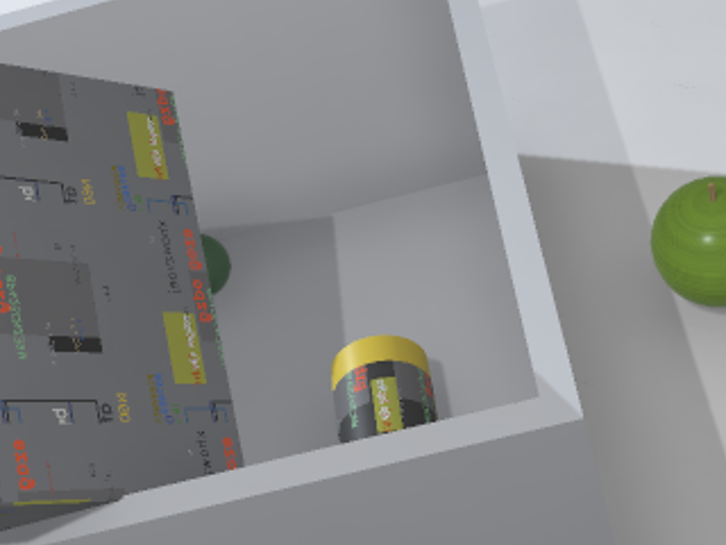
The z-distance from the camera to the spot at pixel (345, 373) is 27 inches.
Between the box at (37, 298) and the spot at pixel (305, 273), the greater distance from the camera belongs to the spot at pixel (305, 273).
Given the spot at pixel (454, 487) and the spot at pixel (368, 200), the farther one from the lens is the spot at pixel (368, 200).
